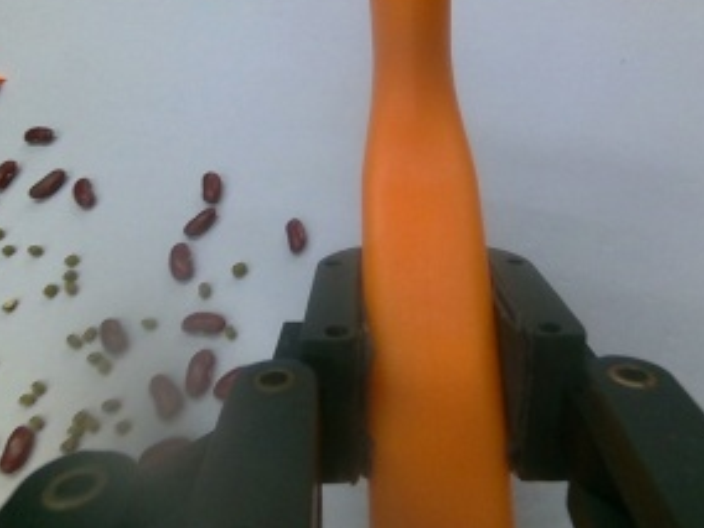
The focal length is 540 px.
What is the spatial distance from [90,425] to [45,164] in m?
0.139

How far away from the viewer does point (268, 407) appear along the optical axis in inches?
2.59

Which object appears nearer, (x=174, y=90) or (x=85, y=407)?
(x=85, y=407)

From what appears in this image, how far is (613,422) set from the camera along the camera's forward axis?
61mm

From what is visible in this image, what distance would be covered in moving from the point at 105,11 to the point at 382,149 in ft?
0.986

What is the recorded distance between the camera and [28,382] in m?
0.196

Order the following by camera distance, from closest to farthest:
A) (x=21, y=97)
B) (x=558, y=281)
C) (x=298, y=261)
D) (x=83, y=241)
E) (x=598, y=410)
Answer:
(x=598, y=410) → (x=558, y=281) → (x=298, y=261) → (x=83, y=241) → (x=21, y=97)

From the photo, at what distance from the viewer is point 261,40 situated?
0.913 feet

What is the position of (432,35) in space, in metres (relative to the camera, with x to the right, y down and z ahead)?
(0.014, -0.040, 0.093)

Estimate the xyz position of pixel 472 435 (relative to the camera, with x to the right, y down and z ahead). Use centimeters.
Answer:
(1.7, 2.4, 7.6)

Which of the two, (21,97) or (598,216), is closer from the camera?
(598,216)

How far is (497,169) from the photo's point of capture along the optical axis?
8.23 inches

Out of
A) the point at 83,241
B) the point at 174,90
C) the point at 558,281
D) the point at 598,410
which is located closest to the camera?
the point at 598,410

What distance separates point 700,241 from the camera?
179 mm

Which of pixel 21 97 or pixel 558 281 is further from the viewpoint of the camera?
pixel 21 97

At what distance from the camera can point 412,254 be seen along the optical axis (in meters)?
0.087

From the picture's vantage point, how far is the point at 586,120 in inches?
8.41

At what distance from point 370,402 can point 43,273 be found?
0.191 m

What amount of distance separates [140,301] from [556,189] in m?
0.162

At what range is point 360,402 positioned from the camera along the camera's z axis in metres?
0.079

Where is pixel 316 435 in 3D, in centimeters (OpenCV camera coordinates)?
(-0.4, 1.9, 6.0)

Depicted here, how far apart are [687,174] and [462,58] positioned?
109 millimetres

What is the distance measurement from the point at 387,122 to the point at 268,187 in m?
0.135
